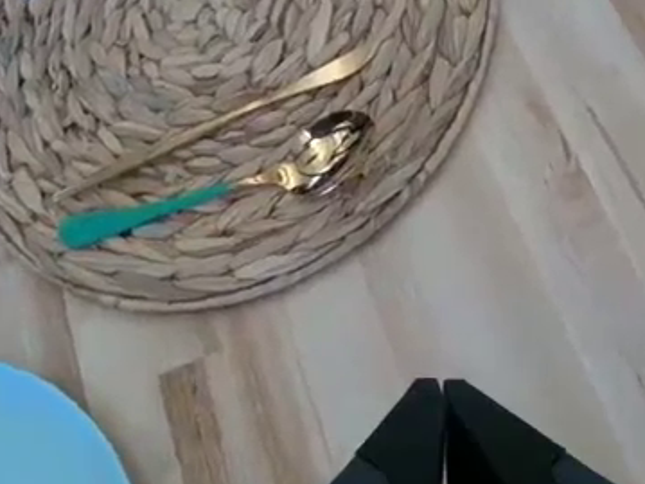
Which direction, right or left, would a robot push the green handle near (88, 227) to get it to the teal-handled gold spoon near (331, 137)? right
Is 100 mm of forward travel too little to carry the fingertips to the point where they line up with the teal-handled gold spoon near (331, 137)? yes
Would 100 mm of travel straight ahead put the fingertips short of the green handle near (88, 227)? yes
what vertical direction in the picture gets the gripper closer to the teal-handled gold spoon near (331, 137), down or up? up
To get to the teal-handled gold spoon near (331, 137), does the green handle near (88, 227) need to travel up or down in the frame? up
